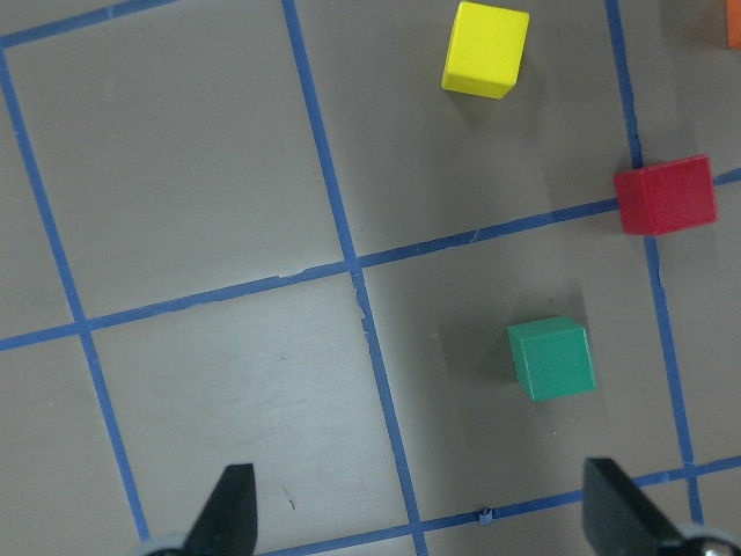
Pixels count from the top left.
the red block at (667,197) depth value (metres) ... 0.39
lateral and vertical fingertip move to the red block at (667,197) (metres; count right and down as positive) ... (0.20, -0.09)
